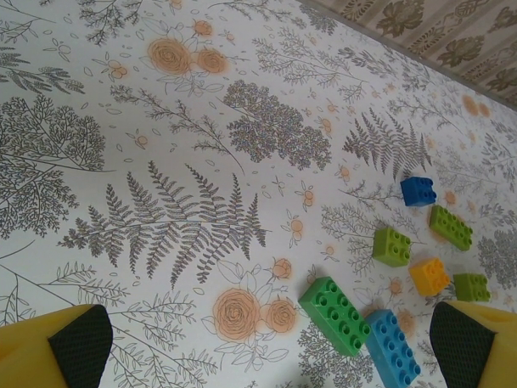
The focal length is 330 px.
Operator: Suppose the green toy block at column 339, row 320 gets bumped leftward in the photo. Does that move it toward the centre?
Robot: yes
Operator: If the camera pans left, will the green toy block at column 339, row 320 drift toward the middle of the frame?
Robot: no
